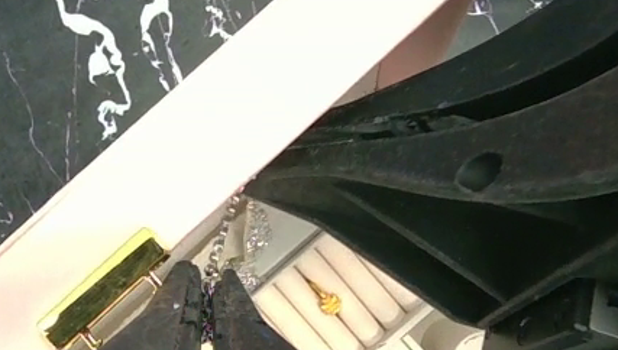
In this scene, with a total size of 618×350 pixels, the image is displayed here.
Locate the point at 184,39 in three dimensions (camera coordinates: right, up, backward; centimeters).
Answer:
(-7.7, 8.2, -37.9)

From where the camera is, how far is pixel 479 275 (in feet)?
0.50

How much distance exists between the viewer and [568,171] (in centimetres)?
10.5

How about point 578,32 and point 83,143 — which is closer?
point 578,32

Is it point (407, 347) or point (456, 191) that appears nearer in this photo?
point (456, 191)

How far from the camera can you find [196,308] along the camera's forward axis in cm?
11.4

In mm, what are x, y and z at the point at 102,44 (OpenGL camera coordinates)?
(-126, 80, -371)

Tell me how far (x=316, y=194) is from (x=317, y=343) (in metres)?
0.17

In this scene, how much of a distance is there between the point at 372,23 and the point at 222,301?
0.231ft

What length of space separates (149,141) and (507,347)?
0.324 ft

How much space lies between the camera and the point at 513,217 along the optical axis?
5.62 inches

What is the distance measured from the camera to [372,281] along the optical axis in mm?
318

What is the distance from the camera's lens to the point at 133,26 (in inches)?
14.76

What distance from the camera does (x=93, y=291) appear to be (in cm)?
12.4

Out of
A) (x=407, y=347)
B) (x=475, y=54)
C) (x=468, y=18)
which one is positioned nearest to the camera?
(x=475, y=54)

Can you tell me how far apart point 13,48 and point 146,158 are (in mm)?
280

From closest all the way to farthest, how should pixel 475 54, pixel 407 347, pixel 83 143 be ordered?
pixel 475 54 → pixel 407 347 → pixel 83 143

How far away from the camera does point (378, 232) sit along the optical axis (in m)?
0.17

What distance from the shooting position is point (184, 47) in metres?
0.38

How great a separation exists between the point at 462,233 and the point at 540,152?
0.143ft

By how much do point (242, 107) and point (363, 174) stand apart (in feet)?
0.10

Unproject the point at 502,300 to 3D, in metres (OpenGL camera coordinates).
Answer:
(0.044, -0.029, -0.152)

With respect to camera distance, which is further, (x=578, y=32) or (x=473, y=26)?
(x=473, y=26)
